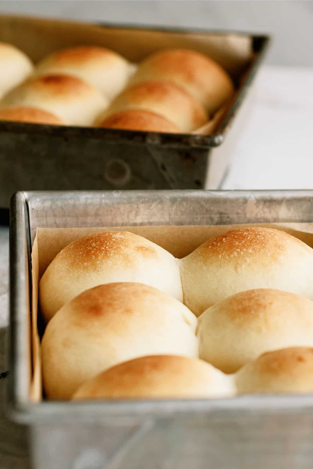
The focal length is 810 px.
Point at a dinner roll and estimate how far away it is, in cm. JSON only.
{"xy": [158, 380], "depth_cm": 34.9}
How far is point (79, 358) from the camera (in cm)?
38.6
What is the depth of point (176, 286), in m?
0.466
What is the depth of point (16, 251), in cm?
41.8
